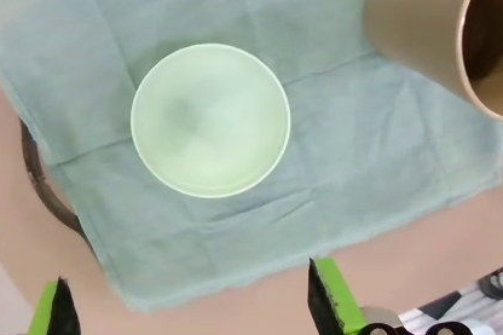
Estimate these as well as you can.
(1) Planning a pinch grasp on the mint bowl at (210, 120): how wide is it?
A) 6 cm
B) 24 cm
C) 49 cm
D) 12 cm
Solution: D
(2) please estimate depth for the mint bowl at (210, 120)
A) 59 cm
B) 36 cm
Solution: B
